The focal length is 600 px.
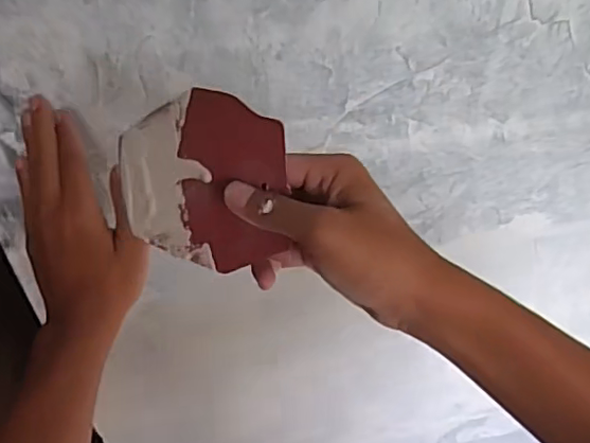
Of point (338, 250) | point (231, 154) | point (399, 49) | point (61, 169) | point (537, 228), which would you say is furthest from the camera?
point (537, 228)

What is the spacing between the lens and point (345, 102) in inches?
20.37

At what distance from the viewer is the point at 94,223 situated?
1.404ft

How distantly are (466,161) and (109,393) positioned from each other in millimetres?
457

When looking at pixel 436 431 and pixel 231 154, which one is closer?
pixel 231 154

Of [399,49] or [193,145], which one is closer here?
[193,145]

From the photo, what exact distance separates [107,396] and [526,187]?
1.677 ft

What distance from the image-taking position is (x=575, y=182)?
2.072ft

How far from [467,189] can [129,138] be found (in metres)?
0.376

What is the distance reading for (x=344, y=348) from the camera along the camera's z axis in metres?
0.765

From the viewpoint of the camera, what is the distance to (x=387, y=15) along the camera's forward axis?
1.543ft

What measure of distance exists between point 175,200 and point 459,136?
0.315 m

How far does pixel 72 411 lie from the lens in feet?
1.259

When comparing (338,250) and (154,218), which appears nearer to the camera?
(338,250)

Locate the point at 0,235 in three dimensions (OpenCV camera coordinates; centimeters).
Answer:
(-25.4, 1.2, 53.7)

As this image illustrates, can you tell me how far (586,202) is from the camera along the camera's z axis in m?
0.652

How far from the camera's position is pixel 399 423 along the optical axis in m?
0.875

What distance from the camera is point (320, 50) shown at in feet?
1.576

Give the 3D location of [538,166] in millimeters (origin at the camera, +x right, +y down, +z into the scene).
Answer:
(253, -57, 614)

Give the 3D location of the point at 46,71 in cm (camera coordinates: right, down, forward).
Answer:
(-18.3, -11.0, 45.6)

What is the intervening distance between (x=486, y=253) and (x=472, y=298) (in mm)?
392

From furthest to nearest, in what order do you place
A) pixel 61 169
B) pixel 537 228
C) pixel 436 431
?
1. pixel 436 431
2. pixel 537 228
3. pixel 61 169

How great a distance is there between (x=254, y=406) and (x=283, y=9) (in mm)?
533
